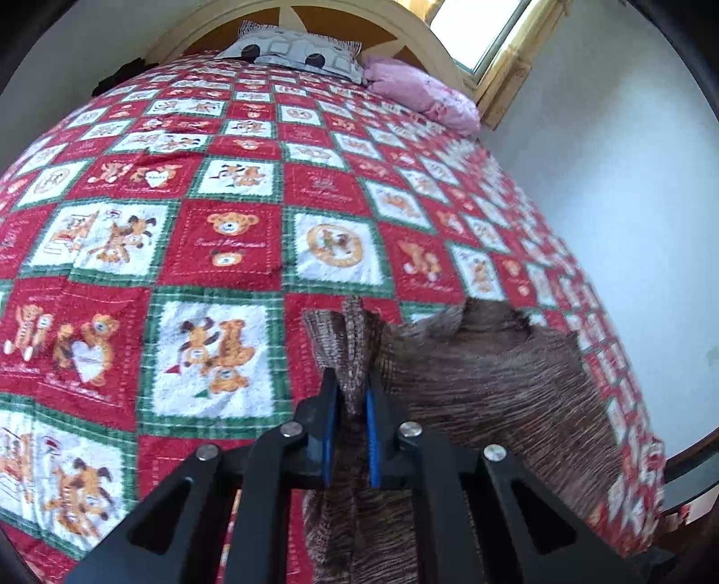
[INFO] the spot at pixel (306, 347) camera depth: 0.172 metres
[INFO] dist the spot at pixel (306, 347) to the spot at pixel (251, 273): 0.066 metres
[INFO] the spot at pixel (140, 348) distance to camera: 0.129 metres
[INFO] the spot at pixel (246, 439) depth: 0.130 metres
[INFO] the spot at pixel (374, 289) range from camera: 0.219 metres
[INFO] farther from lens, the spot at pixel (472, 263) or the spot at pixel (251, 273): The spot at pixel (472, 263)
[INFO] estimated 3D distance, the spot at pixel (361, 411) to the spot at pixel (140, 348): 0.134 metres
